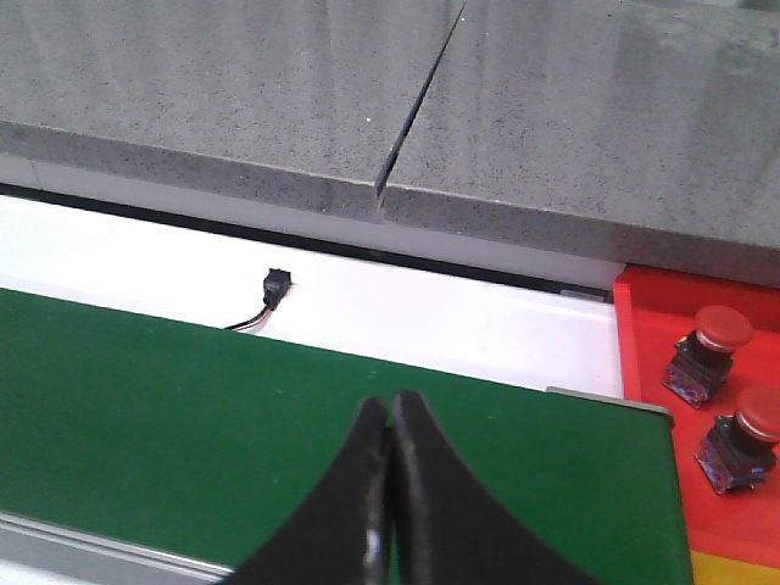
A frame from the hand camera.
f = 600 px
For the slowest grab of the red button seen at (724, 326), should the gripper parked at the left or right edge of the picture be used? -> left
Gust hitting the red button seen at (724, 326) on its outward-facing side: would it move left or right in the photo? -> left
